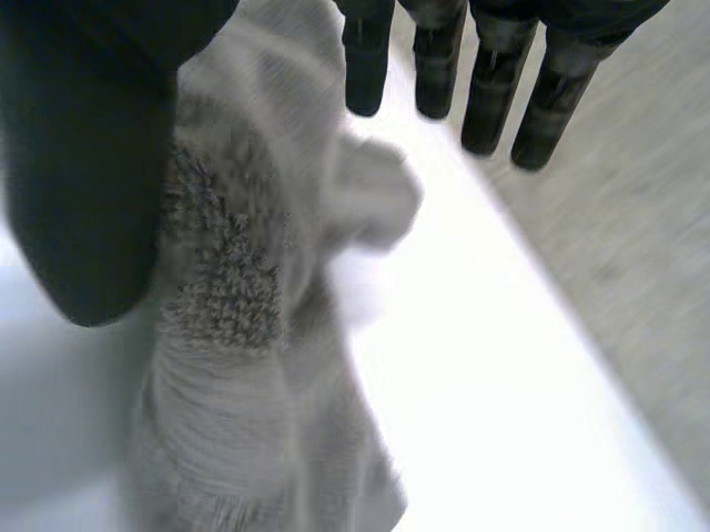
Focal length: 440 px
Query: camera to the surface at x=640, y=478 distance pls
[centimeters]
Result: 50.3
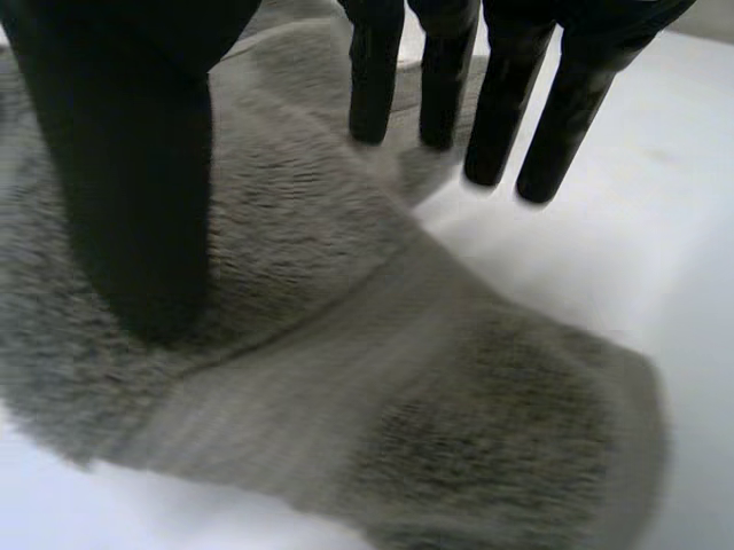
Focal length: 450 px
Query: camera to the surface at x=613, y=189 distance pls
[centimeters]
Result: 34.3
